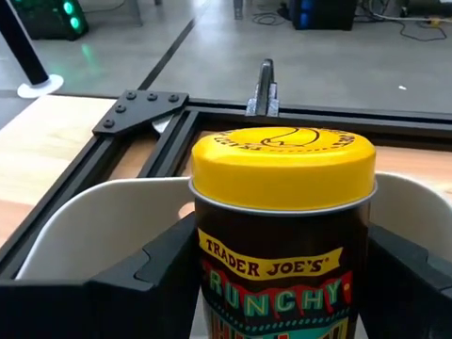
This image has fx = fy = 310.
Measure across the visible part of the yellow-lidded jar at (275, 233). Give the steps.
Physical span ≈ 4.3 cm
Edges: (198, 233), (366, 233)
Span in the image = 366 - 198 = 168 px
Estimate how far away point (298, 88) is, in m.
2.06
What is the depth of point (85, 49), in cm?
281.0
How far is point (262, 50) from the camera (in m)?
2.51
